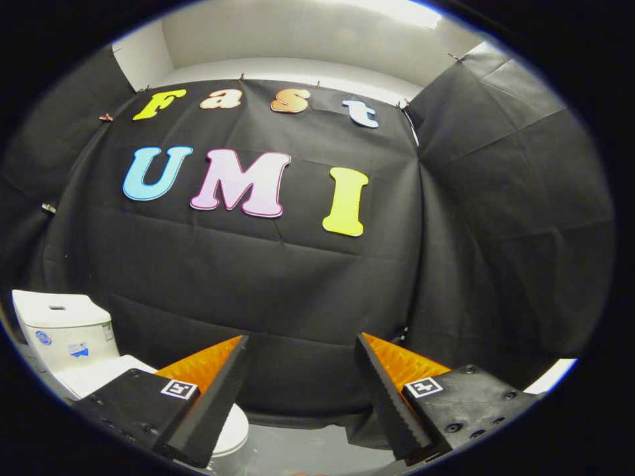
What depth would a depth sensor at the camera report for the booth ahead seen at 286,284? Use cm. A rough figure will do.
68 cm
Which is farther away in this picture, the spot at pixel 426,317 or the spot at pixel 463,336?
the spot at pixel 426,317
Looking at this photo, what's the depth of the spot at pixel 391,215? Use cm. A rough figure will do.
80 cm
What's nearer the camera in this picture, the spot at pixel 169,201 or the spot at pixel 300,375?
the spot at pixel 300,375
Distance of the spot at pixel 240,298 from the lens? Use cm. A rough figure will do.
64 cm
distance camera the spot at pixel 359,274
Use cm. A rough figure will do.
73 cm
